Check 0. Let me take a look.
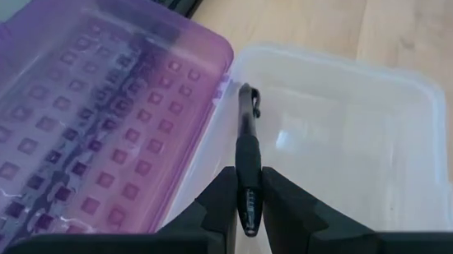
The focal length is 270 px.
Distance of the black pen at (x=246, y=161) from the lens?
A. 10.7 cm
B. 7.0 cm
A
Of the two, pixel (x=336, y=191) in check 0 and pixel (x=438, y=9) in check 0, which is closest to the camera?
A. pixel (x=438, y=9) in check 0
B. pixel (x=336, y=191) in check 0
B
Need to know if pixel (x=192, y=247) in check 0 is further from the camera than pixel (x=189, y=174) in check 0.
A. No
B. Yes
A
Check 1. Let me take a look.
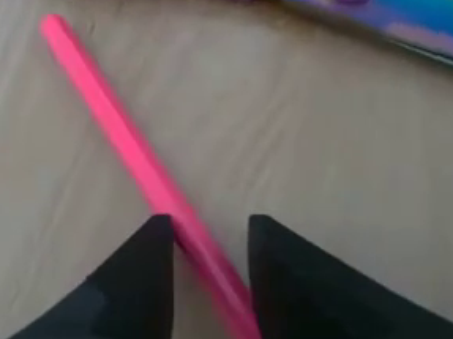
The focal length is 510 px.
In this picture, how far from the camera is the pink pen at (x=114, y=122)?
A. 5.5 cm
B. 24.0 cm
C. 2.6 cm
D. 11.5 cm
D
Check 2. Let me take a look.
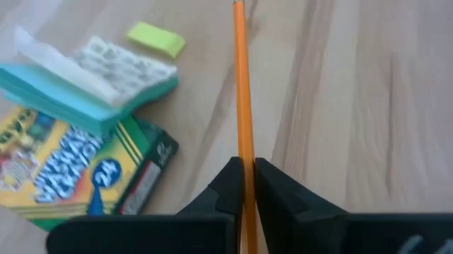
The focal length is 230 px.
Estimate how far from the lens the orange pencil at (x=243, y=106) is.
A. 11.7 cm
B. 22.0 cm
A
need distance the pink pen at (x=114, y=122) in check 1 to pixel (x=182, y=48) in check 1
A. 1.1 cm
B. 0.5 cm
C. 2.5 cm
C
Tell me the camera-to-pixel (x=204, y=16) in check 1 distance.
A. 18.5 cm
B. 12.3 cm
B
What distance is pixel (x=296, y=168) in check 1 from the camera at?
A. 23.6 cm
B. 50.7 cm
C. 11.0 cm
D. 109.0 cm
C
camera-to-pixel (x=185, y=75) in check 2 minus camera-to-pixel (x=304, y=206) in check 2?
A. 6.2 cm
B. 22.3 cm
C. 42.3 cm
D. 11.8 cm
D
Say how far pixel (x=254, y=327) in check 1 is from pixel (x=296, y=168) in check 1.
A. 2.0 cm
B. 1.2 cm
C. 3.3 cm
C
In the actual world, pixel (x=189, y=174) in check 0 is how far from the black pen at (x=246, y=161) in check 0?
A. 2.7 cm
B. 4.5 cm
B
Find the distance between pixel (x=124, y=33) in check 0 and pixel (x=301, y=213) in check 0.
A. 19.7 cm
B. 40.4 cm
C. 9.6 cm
A
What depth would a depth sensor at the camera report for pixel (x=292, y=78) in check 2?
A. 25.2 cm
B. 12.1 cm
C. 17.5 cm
C
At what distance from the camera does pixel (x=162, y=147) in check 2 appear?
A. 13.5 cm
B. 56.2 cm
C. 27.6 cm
A
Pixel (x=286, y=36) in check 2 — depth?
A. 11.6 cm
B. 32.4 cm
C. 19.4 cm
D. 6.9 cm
C
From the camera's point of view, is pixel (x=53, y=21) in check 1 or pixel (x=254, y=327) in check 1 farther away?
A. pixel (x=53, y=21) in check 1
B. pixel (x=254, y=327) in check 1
A
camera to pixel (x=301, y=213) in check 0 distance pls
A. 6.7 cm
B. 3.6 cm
A
